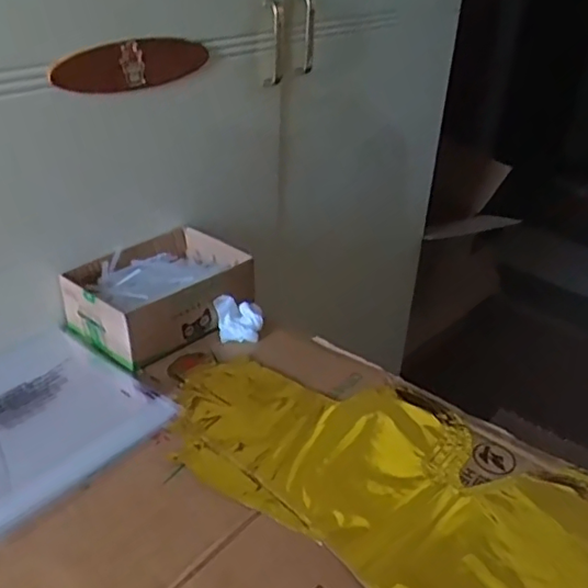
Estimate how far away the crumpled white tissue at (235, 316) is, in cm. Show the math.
Opposite edges: (217, 319), (263, 319)
Physical size ≈ 5.2 cm
Apparent size = 263 − 217 = 46 px
Focal length ≈ 620 px
Depth = focal length × physical size / apparent size = 620 × 5.2 / 46 = 70.1 cm
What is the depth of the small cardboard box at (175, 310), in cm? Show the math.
Opposite edges: (73, 331), (250, 255)
Physical size ≈ 22.6 cm
Apparent size = √((250 − 73)² + (331 − 255)²) = 193 px
Depth = focal length × physical size / apparent size = 620 × 22.6 / 193 = 72.6 cm
